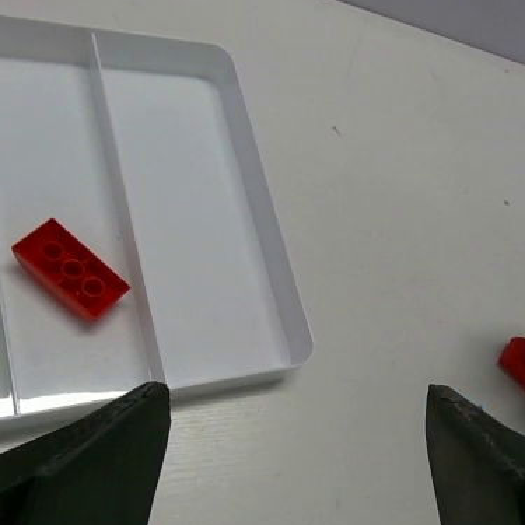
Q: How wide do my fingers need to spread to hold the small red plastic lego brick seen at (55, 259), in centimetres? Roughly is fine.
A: 3
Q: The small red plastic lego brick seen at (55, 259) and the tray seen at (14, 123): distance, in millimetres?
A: 117
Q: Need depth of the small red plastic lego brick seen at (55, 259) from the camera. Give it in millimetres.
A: 327
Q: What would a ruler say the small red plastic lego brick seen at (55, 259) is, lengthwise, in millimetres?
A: 64
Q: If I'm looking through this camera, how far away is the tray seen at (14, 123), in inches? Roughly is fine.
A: 15
